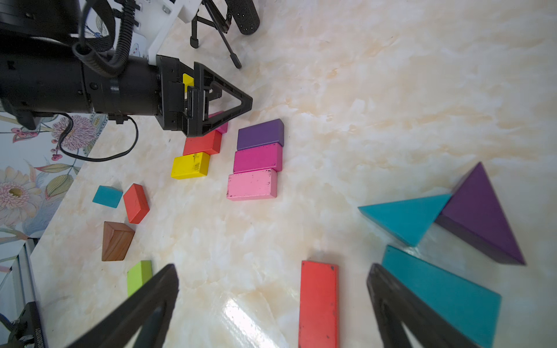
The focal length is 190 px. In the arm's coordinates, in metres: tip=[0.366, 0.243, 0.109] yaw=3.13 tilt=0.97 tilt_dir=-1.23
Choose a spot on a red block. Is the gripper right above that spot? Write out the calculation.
Red block: pixel (318, 334)
Going straight down, the gripper lands at: (316, 271)
Error right in the picture ≈ -0.003 m
Error up in the picture ≈ -0.040 m
Picture right, in the arm's axes = (cos(yaw), sin(yaw)) = (cos(3.13), sin(3.13)) = (-1.000, 0.012)
Picture up, in the arm's axes = (-sin(yaw), cos(yaw)) = (-0.012, -1.000)
Move = error right × picture right + error up × picture up = -0.003 × (-1.000, 0.012) + (-0.040) × (-0.012, -1.000) = (0.003, 0.040) m
Goal = tip + move = (0.366, 0.243) + (0.003, 0.040) = (0.369, 0.283) m
Length of the move = √(0.003² + 0.040²) = 0.040 m
Lined up (within 0.02 m)? 0.040 ≥ 0.02, so no
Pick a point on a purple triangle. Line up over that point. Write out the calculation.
Purple triangle: pixel (470, 216)
Going straight down, the gripper lands at: (316, 271)
Error right in the picture ≈ 0.104 m
Error up in the picture ≈ 0.032 m
Picture right, in the arm's axes = (cos(yaw), sin(yaw)) = (cos(3.13), sin(3.13)) = (-1.000, 0.012)
Picture up, in the arm's axes = (-sin(yaw), cos(yaw)) = (-0.012, -1.000)
Move = error right × picture right + error up × picture up = 0.104 × (-1.000, 0.012) + 0.032 × (-0.012, -1.000) = (-0.104, -0.031) m
Goal = tip + move = (0.366, 0.243) + (-0.104, -0.031) = (0.262, 0.212) m
Length of the move = √((-0.104)² + (-0.031)²) = 0.109 m
Already lined up (within 0.02 m)? 0.109 ≥ 0.02, so no
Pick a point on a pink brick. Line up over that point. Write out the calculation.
Pink brick: pixel (250, 185)
Going straight down, the gripper lands at: (316, 271)
Error right in the picture ≈ -0.069 m
Error up in the picture ≈ 0.080 m
Picture right, in the arm's axes = (cos(yaw), sin(yaw)) = (cos(3.13), sin(3.13)) = (-1.000, 0.012)
Picture up, in the arm's axes = (-sin(yaw), cos(yaw)) = (-0.012, -1.000)
Move = error right × picture right + error up × picture up = -0.069 × (-1.000, 0.012) + 0.080 × (-0.012, -1.000) = (0.068, -0.081) m
Goal = tip + move = (0.366, 0.243) + (0.068, -0.081) = (0.434, 0.162) m
Length of the move = √(0.068² + (-0.081)²) = 0.106 m
Already lined up (within 0.02 m)? 0.106 ≥ 0.02, so no
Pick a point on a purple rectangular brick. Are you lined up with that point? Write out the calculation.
Purple rectangular brick: pixel (265, 133)
Going straight down, the gripper lands at: (316, 271)
Error right in the picture ≈ -0.050 m
Error up in the picture ≈ 0.139 m
Picture right, in the arm's axes = (cos(yaw), sin(yaw)) = (cos(3.13), sin(3.13)) = (-1.000, 0.012)
Picture up, in the arm's axes = (-sin(yaw), cos(yaw)) = (-0.012, -1.000)
Move = error right × picture right + error up × picture up = -0.050 × (-1.000, 0.012) + 0.139 × (-0.012, -1.000) = (0.048, -0.140) m
Goal = tip + move = (0.366, 0.243) + (0.048, -0.140) = (0.414, 0.103) m
Length of the move = √(0.048² + (-0.140)²) = 0.148 m
Lined up (within 0.02 m)? 0.148 ≥ 0.02, so no
